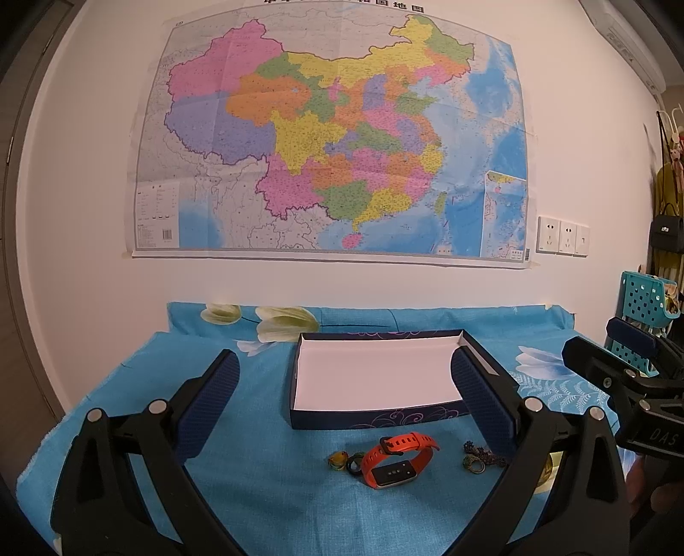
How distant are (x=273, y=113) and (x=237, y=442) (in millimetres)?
520

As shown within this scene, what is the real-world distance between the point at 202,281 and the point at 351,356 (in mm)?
331

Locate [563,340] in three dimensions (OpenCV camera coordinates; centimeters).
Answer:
(49.8, 14.7, 42.9)

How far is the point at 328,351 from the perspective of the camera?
0.420 metres

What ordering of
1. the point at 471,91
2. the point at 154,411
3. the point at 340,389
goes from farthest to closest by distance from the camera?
the point at 471,91, the point at 340,389, the point at 154,411

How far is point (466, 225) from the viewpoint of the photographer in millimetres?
490

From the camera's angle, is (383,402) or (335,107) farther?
(335,107)

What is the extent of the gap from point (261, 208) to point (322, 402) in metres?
0.348

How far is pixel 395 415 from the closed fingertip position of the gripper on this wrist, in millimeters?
183

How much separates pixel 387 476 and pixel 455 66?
28.05 inches

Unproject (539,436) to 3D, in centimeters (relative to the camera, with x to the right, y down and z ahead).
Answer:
(5.2, 4.3, 4.6)

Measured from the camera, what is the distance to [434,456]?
21.3cm

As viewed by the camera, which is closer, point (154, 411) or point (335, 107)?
point (154, 411)

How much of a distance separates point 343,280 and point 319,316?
8.2 centimetres

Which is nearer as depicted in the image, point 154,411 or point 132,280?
point 154,411

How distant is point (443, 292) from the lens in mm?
519

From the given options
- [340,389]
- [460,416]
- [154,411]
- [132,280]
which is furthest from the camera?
[132,280]

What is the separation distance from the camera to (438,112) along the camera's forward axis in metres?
0.431

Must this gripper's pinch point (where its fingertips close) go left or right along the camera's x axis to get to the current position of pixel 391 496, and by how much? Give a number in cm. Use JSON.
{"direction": "right", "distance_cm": 4.2}

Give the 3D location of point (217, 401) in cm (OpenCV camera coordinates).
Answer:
(-4.9, 4.8, 8.5)

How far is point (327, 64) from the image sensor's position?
1.300ft

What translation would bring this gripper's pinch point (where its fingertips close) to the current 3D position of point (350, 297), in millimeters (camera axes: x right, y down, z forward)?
(13, 8, 378)

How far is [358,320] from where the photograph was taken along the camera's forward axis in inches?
19.46

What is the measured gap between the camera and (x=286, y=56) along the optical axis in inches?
15.16

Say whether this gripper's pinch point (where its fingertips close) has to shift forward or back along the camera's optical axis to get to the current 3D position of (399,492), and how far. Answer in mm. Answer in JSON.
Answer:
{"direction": "forward", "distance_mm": 42}

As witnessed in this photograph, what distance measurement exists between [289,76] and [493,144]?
1.468ft

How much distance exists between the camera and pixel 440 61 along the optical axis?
1.320 feet
